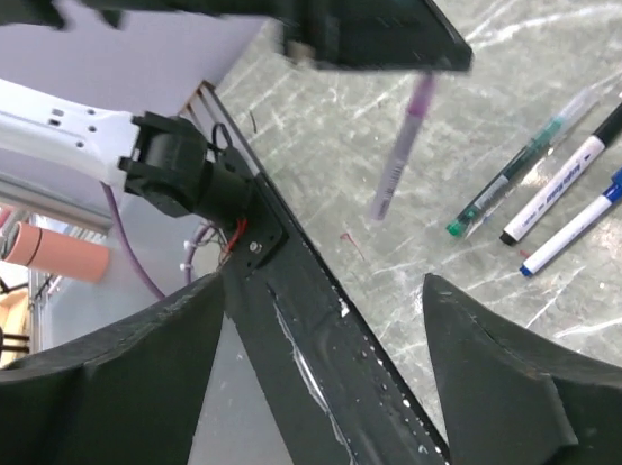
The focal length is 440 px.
Question: From this vantage point, how far off is the point at column 291, row 333? Give it in inches.
Answer: 16.5 inches

Question: How far from the camera would you say the point at column 432, row 176 is? Give it in inches.
Answer: 14.8 inches

Question: Not the pixel distance, the real one: how far is the point at column 432, row 176 from the point at column 583, row 28? Give it in inches.
Answer: 6.3 inches

Question: Please tell me the depth of the point at column 146, row 242 as seen from the camera. Give it in inches.
Answer: 26.8 inches

Question: What depth does the camera see the point at column 487, row 391 at? Give it in inches.
Answer: 3.3 inches

Question: What is the distance between the camera and the point at column 150, row 29? Give it in inches.
Answer: 25.7 inches

Question: I'd like the distance from the camera to the point at column 583, row 28. Give it in inches.
Answer: 12.9 inches

